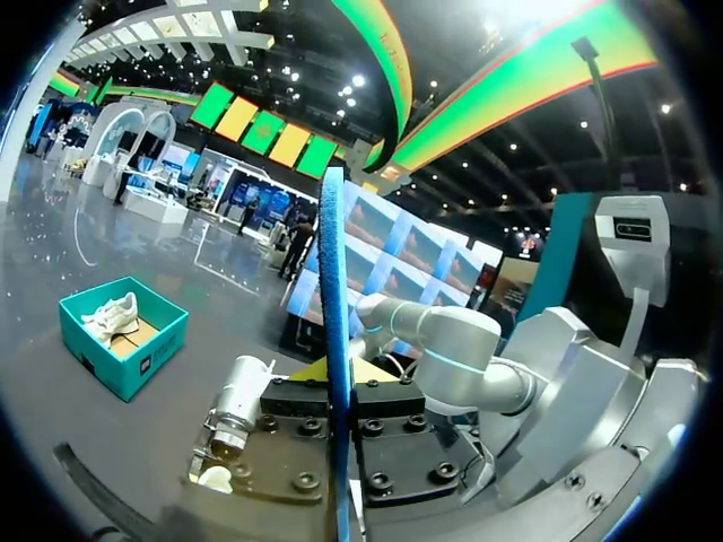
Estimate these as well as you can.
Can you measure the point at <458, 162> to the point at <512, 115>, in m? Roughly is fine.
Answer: 3.0 m
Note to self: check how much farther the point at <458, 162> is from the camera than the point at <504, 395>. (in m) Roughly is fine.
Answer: 6.1 m
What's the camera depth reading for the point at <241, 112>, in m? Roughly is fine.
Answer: 5.9 m
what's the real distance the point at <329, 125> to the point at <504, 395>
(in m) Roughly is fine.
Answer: 8.3 m
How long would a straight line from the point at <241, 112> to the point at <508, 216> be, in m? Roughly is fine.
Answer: 9.8 m
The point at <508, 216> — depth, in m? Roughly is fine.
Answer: 7.1 m
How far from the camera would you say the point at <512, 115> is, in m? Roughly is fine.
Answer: 3.4 m
